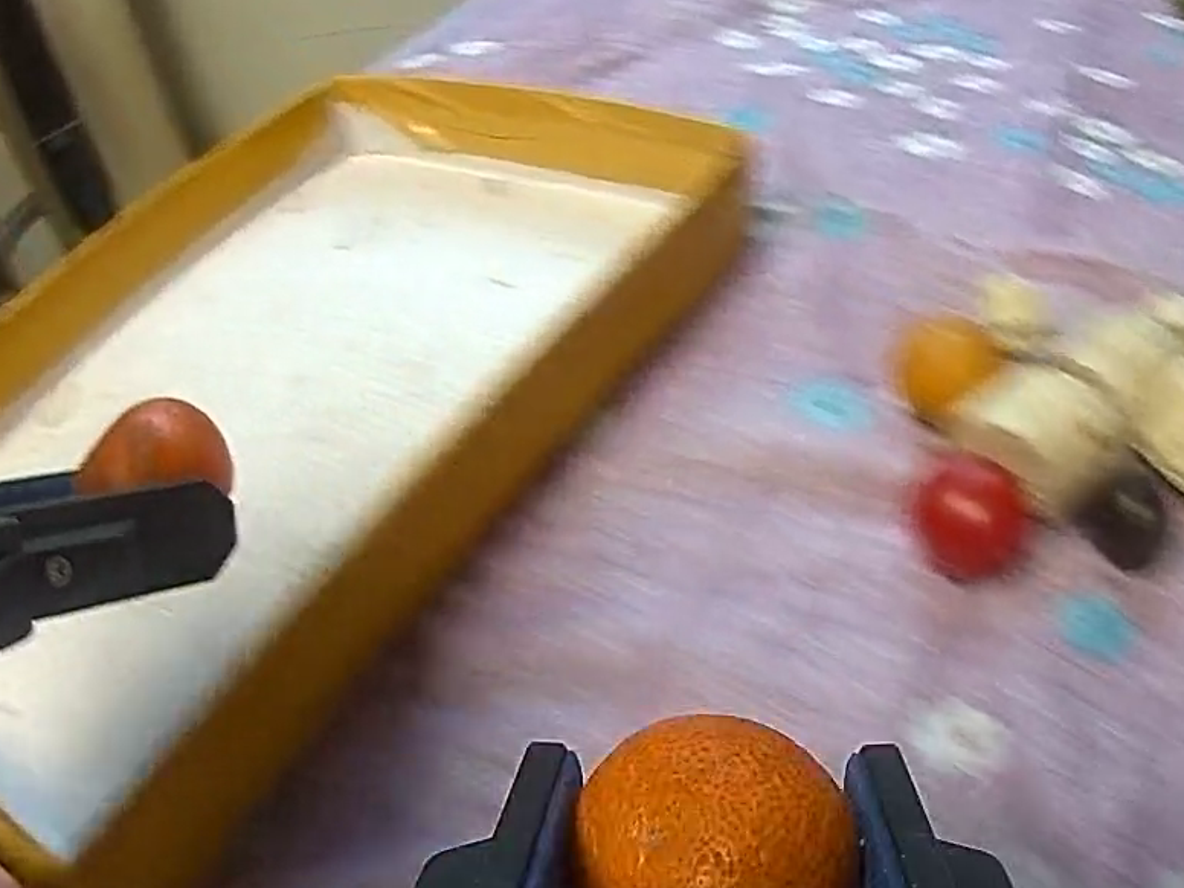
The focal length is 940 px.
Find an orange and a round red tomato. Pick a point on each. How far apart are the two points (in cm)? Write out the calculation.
Orange: at (713, 841), depth ≈ 10.1 cm
Round red tomato: at (968, 510), depth ≈ 21.2 cm
Offset across the image ≈ 7.2 cm
Depth offset = 21.2 − 10.1 = 11.1 cm
Distance = √(offset across the image² + depth offset²) = √(7.2² + 11.1²) = 13.2 cm
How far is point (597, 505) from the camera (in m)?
0.25
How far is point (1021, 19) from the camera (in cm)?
46.0
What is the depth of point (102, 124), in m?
1.47
